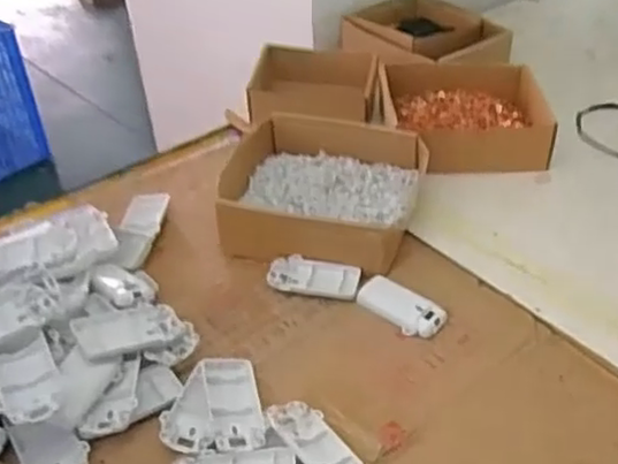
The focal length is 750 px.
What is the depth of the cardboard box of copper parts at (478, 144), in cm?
101.3
